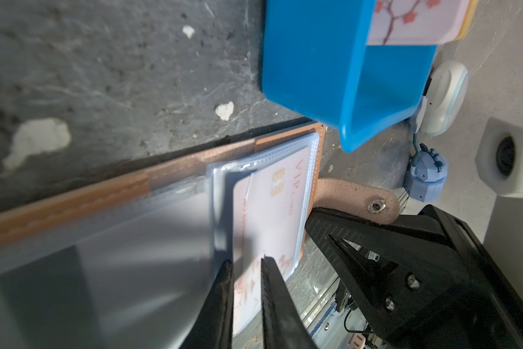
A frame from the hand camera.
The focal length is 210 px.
Question: What's the straight-line gap from fingertip to the pink card located at [269, 209]?
Answer: ~3.0 cm.

